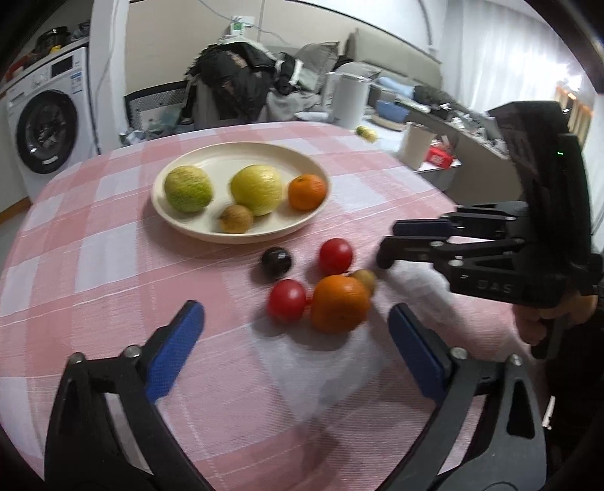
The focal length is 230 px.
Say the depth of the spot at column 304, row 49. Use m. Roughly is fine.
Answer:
~1.41 metres
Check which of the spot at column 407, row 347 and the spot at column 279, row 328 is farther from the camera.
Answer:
the spot at column 279, row 328
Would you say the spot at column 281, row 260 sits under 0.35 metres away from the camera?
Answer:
yes
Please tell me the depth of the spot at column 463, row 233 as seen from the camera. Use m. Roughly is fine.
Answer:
~0.15 metres
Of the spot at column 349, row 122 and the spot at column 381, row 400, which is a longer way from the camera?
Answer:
the spot at column 349, row 122
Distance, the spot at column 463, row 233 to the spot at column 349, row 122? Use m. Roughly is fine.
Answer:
~0.88 metres
